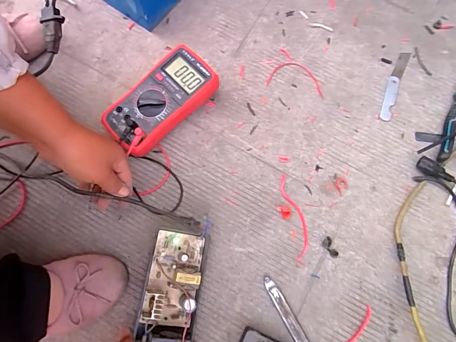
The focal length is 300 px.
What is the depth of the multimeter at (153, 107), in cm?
49.0
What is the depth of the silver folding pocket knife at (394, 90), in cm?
53.8
